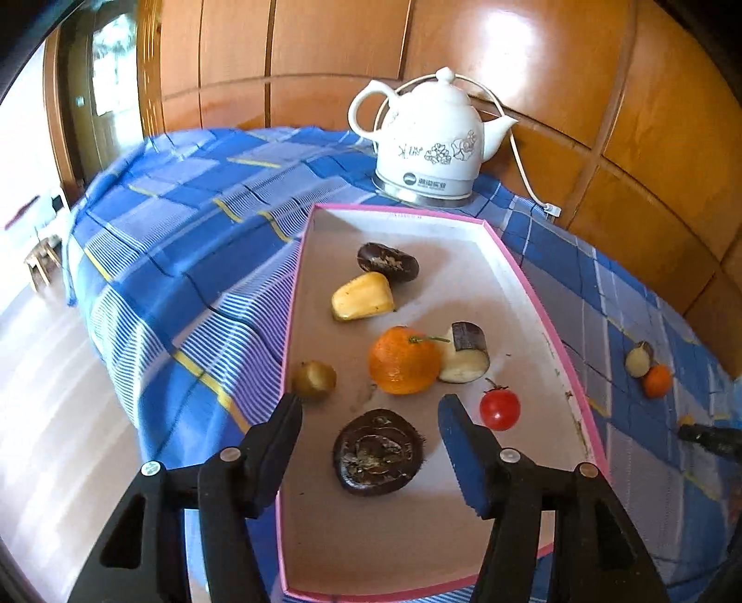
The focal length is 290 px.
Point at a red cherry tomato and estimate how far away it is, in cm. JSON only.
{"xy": [498, 407], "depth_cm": 14.9}
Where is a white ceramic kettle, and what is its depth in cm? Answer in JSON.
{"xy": [434, 141], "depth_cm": 28.9}
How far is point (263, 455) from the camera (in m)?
0.07
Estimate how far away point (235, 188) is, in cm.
31.2
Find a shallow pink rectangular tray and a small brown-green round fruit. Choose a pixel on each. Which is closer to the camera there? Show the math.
Shallow pink rectangular tray: pixel (411, 543), depth ≈ 11.4 cm
Small brown-green round fruit: pixel (315, 380), depth ≈ 14.7 cm
Compare the depths: 11.4 < 14.7
Closer to the camera: shallow pink rectangular tray
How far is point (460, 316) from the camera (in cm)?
22.2
